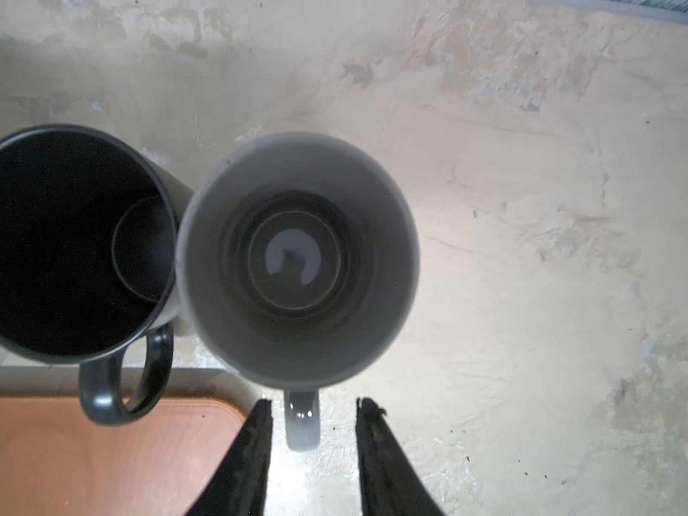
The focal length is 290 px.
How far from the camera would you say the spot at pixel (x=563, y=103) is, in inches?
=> 9.8 inches.
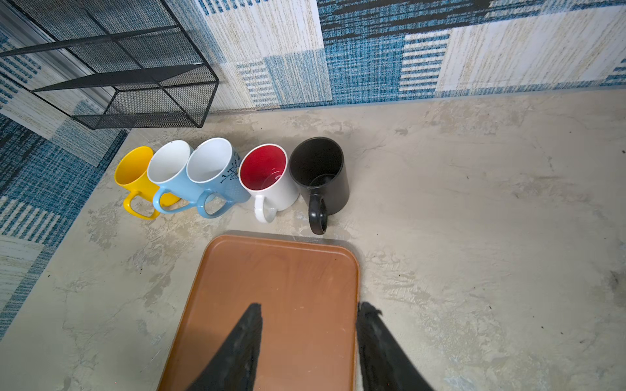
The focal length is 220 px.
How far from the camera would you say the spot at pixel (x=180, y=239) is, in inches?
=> 16.8 inches.
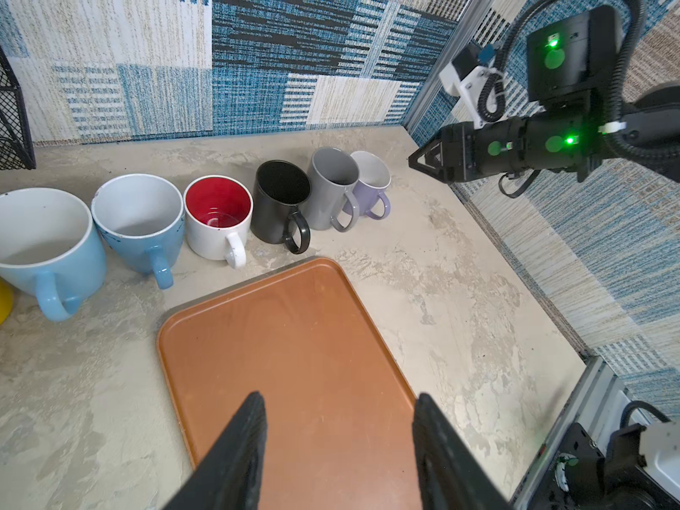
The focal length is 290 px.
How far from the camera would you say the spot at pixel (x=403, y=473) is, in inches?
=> 14.6 inches.
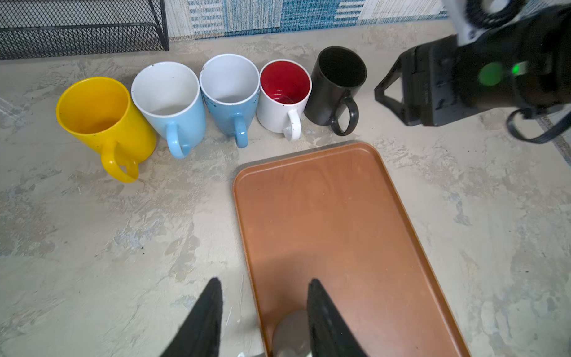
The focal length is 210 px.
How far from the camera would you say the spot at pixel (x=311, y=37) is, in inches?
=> 18.8 inches.
